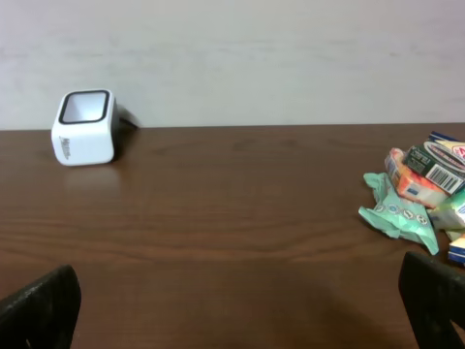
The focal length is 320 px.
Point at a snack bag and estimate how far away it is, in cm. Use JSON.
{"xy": [396, 217], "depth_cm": 33.3}
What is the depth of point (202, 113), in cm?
60.8
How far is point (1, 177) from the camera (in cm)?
47.0
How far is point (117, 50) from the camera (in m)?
0.545
